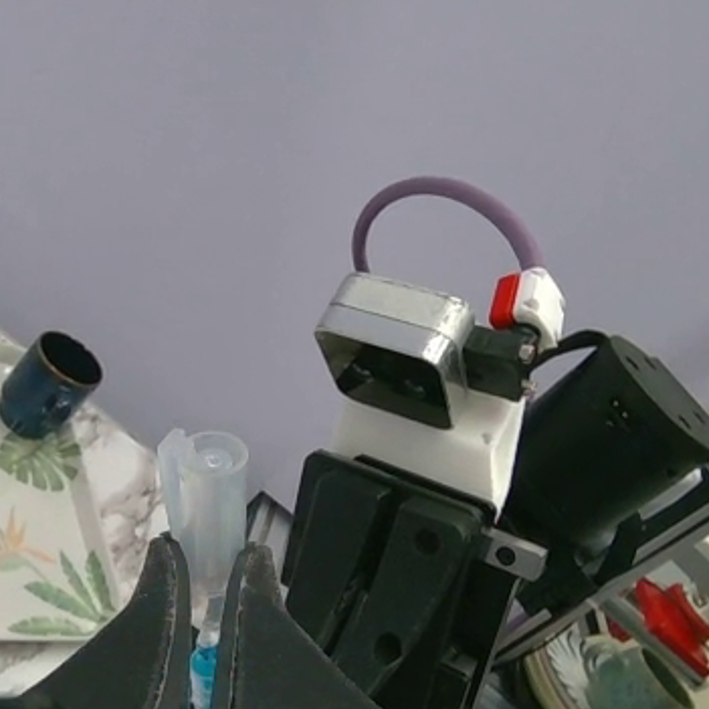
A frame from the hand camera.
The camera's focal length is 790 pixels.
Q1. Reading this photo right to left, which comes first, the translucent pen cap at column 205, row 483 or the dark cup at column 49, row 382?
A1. The translucent pen cap

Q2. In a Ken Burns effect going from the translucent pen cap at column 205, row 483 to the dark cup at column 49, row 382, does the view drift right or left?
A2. Left

